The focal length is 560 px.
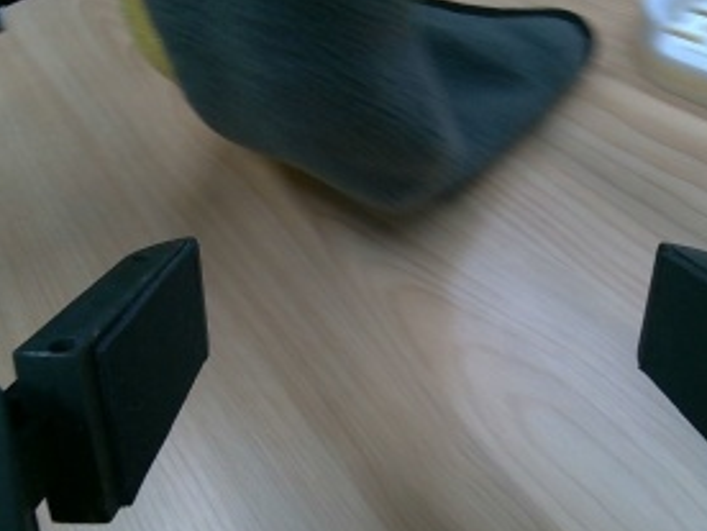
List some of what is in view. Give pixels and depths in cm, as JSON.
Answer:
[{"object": "grey cloth", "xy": [347, 60], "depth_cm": 13.9}]

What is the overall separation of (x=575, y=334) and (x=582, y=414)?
0.024 m

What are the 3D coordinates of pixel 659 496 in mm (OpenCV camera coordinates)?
(72, 54, 129)

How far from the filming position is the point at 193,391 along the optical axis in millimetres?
170

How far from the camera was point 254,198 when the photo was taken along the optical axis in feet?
0.714

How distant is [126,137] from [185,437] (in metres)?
0.158

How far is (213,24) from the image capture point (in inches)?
5.62

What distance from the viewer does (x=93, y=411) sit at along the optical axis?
0.219 ft

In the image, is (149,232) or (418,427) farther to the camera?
(149,232)

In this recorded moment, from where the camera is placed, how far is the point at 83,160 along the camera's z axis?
25.6 centimetres

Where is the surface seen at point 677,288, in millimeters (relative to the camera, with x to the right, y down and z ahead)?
(52, 4, 87)

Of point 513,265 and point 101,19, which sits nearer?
point 513,265

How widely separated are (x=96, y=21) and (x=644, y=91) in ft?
1.030

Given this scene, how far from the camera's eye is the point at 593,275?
0.168 meters

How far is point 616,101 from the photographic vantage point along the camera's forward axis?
0.214m

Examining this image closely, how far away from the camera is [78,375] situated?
0.065m

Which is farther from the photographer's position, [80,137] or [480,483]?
[80,137]

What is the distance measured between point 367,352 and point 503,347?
0.040 m
